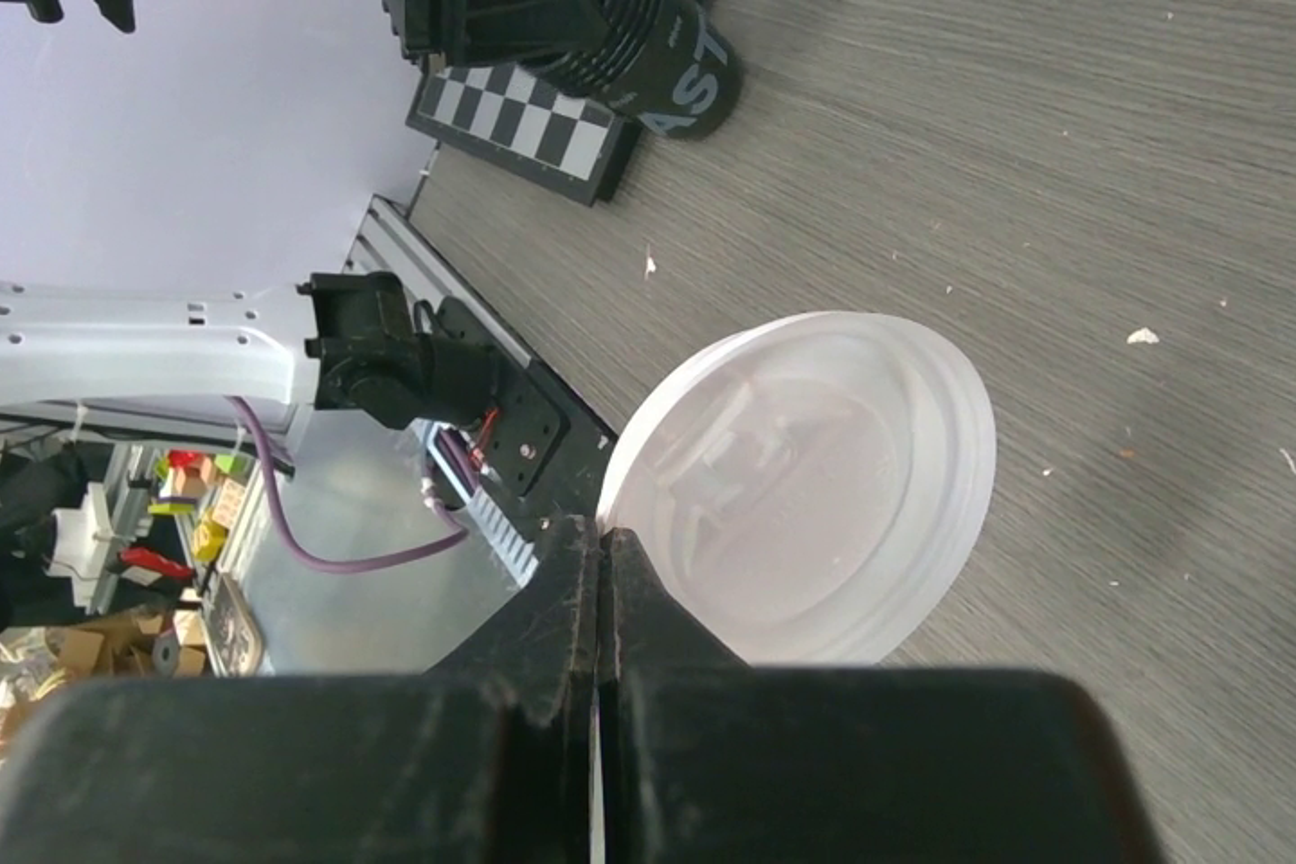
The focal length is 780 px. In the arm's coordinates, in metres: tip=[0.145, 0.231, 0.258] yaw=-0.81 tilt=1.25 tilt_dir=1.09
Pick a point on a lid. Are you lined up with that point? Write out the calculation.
Lid: pixel (803, 463)
Where the gripper would land, going straight down: (1023, 586)
Error right in the image ≈ 0.024 m, after correcting for the viewing angle (in raw pixels, the point is left of the landing spot)
Error up in the image ≈ 0.015 m
Image right, in the arm's axes = (cos(yaw), sin(yaw)) = (cos(-0.81), sin(-0.81)) = (0.689, -0.724)
Image up, in the arm's axes = (-sin(yaw), cos(yaw)) = (0.724, 0.689)
Move = error right × image right + error up × image up = 0.024 × (0.689, -0.724) + 0.015 × (0.724, 0.689) = (0.027, -0.007) m
Goal = tip + move = (0.145, 0.231) + (0.027, -0.007) = (0.172, 0.224) m
Distance to move = √(0.027² + (-0.007)²) = 0.028 m
Lined up (within 0.02 m)? 0.028 ≥ 0.02, so no
